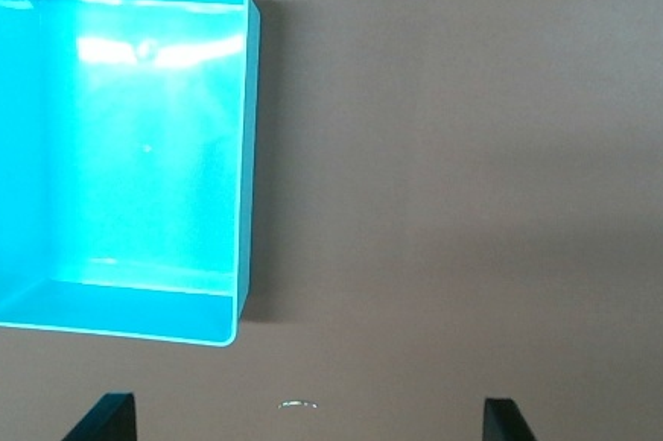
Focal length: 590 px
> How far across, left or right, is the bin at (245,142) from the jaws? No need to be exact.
8 centimeters to the left.
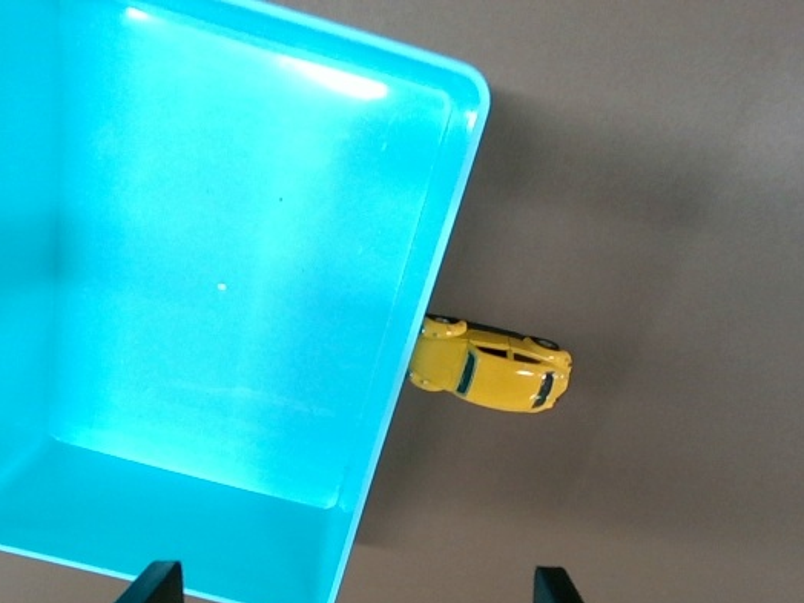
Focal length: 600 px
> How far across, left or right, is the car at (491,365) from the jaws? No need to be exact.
7 centimeters to the right.
